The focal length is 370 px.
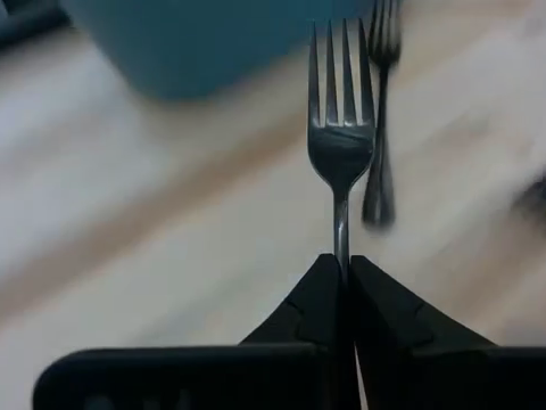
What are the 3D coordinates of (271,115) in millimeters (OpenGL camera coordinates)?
(0, 58, -242)

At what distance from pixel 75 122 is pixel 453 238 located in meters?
0.26

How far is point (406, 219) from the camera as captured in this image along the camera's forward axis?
0.19 m

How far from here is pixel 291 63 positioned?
0.864ft

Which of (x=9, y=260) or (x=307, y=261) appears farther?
(x=9, y=260)

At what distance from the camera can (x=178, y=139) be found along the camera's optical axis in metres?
0.24

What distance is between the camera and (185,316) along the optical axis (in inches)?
7.10

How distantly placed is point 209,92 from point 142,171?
0.216ft

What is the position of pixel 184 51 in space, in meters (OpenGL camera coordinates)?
(-0.048, 0.085, -0.210)

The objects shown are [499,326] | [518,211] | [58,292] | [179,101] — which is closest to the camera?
[499,326]

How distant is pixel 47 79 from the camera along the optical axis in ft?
0.98

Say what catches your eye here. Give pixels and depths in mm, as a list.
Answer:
- dark fork (339,136): 112 mm

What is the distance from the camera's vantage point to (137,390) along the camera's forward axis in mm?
37

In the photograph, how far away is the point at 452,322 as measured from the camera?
0.207ft

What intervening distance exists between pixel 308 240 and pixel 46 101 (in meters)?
0.23

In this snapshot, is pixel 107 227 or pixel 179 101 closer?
pixel 107 227

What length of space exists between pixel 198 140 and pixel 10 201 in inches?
4.64

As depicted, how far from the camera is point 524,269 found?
0.16 metres
